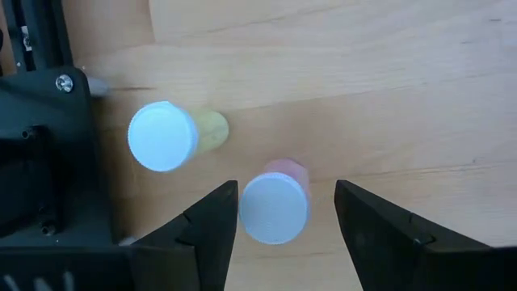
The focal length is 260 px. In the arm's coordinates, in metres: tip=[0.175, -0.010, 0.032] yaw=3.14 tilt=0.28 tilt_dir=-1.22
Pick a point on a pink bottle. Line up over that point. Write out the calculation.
Pink bottle: pixel (275, 205)
Spot straight below the gripper: (285, 193)
Error right in the picture ≈ -0.004 m
Error up in the picture ≈ -0.002 m
Picture right, in the arm's axes = (cos(yaw), sin(yaw)) = (cos(3.14), sin(3.14)) = (-1.000, 0.002)
Picture up, in the arm's axes = (-sin(yaw), cos(yaw)) = (-0.002, -1.000)
Move = error right × picture right + error up × picture up = -0.004 × (-1.000, 0.002) + (-0.002) × (-0.002, -1.000) = (0.004, 0.002) m
Goal = tip + move = (0.175, -0.010) + (0.004, 0.002) = (0.179, -0.008) m
Length of the move = √(0.004² + 0.002²) = 0.004 m
Lined up already (within 0.02 m)? 0.004 < 0.02, so yes
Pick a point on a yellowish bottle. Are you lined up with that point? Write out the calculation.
Yellowish bottle: pixel (172, 135)
Spot straight below the gripper: (285, 193)
Error right in the picture ≈ -0.044 m
Error up in the picture ≈ 0.025 m
Picture right, in the arm's axes = (cos(yaw), sin(yaw)) = (cos(3.14), sin(3.14)) = (-1.000, 0.002)
Picture up, in the arm's axes = (-sin(yaw), cos(yaw)) = (-0.002, -1.000)
Move = error right × picture right + error up × picture up = -0.044 × (-1.000, 0.002) + 0.025 × (-0.002, -1.000) = (0.044, -0.025) m
Goal = tip + move = (0.175, -0.010) + (0.044, -0.025) = (0.219, -0.035) m
Length of the move = √(0.044² + (-0.025)²) = 0.051 m
Lined up (within 0.02 m)? 0.051 ≥ 0.02, so no
